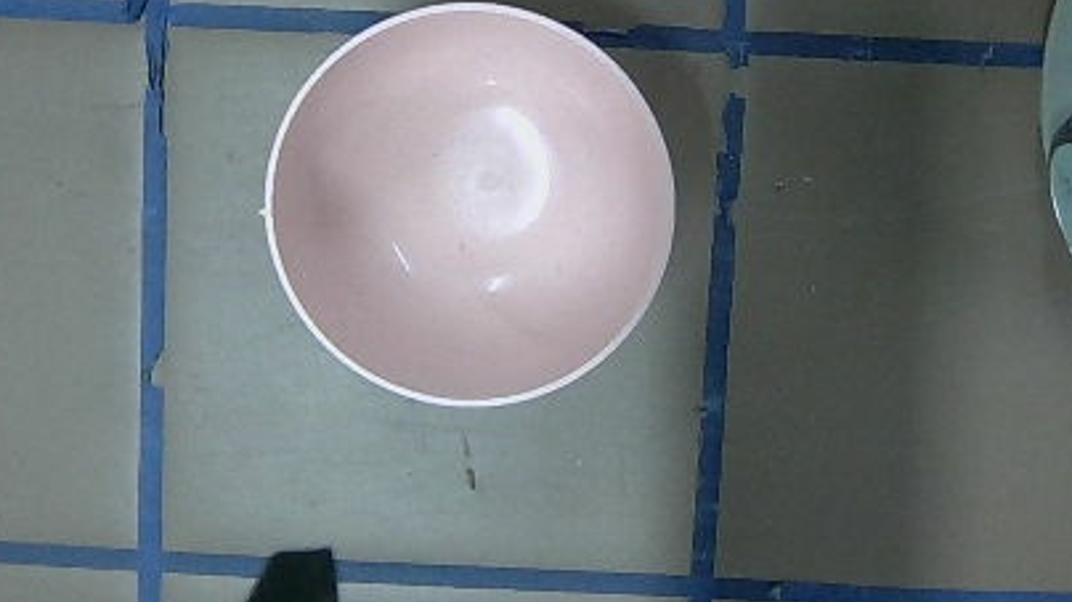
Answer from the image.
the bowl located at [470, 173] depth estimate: 20.0 inches
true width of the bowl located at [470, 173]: 5.9 inches
